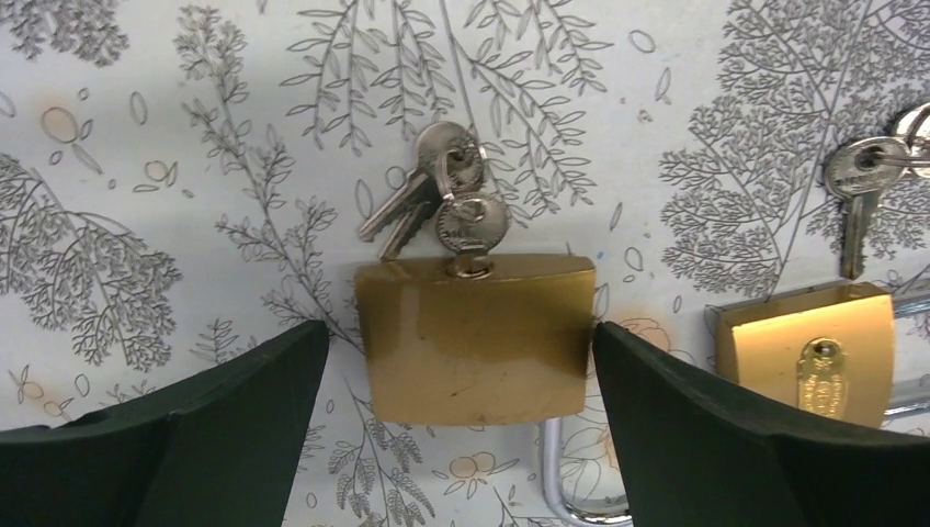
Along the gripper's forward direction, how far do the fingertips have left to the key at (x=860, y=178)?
0.9 in
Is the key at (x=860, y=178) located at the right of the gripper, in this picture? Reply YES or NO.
YES
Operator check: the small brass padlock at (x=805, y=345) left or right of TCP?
right
